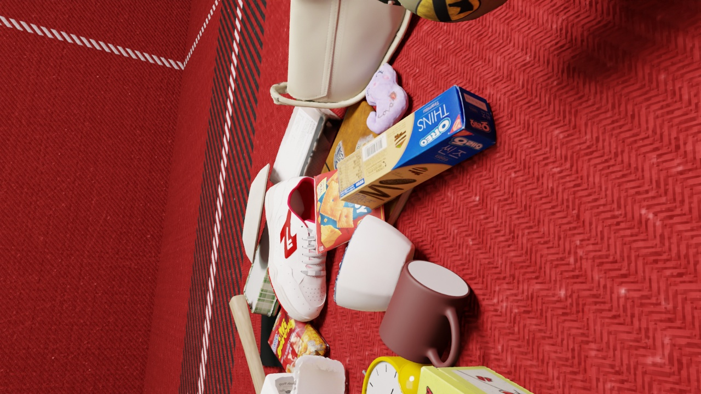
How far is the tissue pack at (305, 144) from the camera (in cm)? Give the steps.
Edges: (305, 107), (276, 183)
Real span ≈ 14.8 cm
Span in the image = √((305 - 276)² + (183 - 107)²) = 81 px
Focal length ≈ 500 px
Distance from the camera = focal length × real span / span in the image = 500 × 14.8 / 81 = 91.4 cm
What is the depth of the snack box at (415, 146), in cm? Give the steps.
Edges: (338, 188), (489, 106)
Real span ≈ 20.1 cm
Span in the image = √((489 - 338)² + (188 - 106)²) = 172 px
Distance from the camera = focal length × real span / span in the image = 500 × 20.1 / 172 = 58.4 cm
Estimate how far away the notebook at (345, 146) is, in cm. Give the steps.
Edges: (337, 133), (412, 191)
Real span ≈ 14.5 cm
Span in the image = √((412 - 337)² + (191 - 133)²) = 95 px
Distance from the camera = focal length × real span / span in the image = 500 × 14.5 / 95 = 76.3 cm
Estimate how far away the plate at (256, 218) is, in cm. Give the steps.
Edges: (266, 164), (250, 261)
Real span ≈ 18.3 cm
Span in the image = √((266 - 250)² + (261 - 164)²) = 98 px
Distance from the camera = focal length × real span / span in the image = 500 × 18.3 / 98 = 93.4 cm
